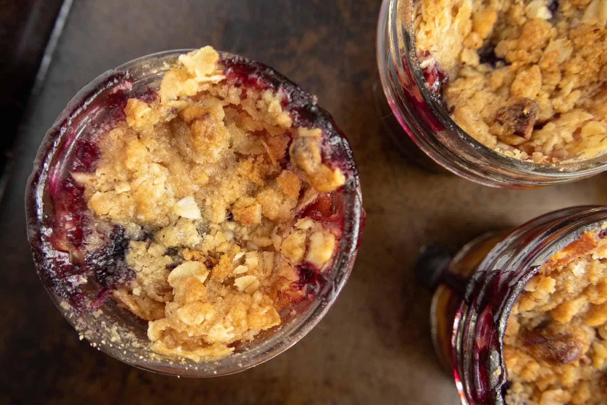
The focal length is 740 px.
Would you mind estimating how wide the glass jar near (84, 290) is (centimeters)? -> 7.6
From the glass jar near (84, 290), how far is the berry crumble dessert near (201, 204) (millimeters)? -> 34
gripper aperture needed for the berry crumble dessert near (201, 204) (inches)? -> 3.0
